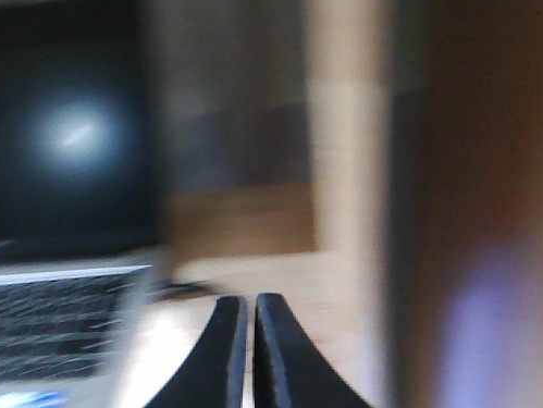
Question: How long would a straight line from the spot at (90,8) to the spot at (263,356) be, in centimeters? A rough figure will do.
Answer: 43cm.

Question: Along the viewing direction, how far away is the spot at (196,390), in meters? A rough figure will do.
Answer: 0.08m.

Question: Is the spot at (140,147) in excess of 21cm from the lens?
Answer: Yes.

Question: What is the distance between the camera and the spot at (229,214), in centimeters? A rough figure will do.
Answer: 53cm.

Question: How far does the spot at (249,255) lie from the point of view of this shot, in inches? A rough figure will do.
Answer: 18in.

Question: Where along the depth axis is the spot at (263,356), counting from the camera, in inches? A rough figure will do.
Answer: 4in.

